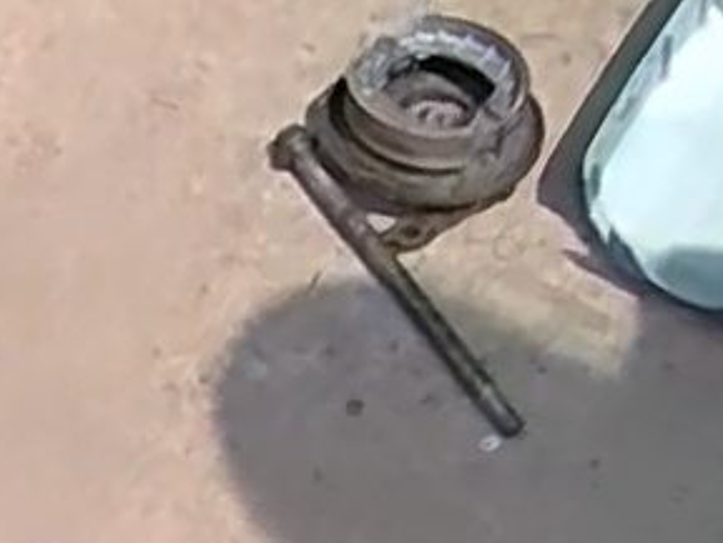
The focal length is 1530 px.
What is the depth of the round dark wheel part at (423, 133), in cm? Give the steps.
Edge pixels: (337, 188), (518, 48)
Actual size across the line of sight ≈ 13.7 cm
Size in pixels = √((518 − 337)² + (188 − 48)²) = 229 px
Distance = focal length × actual size ÷ size in pixels = 1530 × 13.7 ÷ 229 = 91.5 cm
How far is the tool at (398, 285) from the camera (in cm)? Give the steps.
Edge pixels: (277, 133), (508, 437)
Actual size across the line of sight ≈ 22.2 cm
Size in pixels = √((508 − 277)² + (437 − 133)²) = 382 px
Distance = focal length × actual size ÷ size in pixels = 1530 × 22.2 ÷ 382 = 88.9 cm
